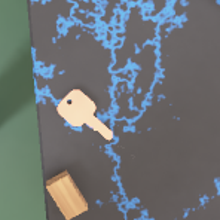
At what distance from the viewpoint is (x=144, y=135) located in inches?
15.45

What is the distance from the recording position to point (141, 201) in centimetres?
40.6

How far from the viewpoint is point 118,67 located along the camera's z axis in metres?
0.377

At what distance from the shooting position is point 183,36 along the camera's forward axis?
0.377m

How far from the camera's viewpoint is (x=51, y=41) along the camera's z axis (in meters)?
0.365
